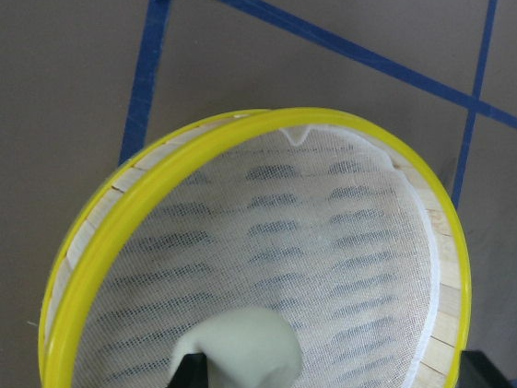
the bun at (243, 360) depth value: 17cm
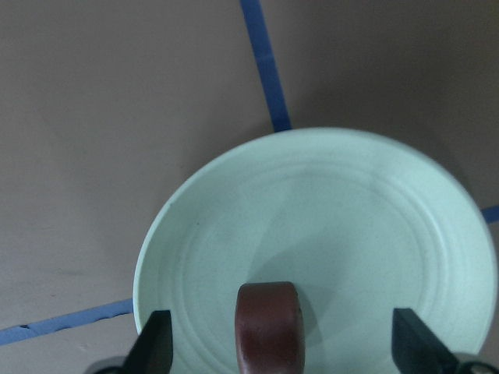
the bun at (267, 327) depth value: 19cm
